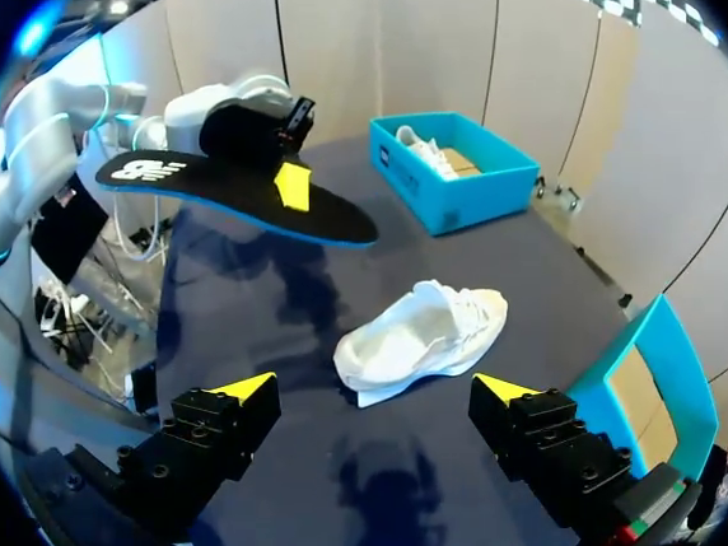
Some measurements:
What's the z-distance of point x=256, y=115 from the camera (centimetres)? 21.8 centimetres
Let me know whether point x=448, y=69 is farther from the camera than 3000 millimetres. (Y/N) N
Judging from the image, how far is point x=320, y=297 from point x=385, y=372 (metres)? 0.220 metres
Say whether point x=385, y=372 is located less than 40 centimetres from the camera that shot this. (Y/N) Y
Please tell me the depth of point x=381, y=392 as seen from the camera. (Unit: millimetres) 347 millimetres
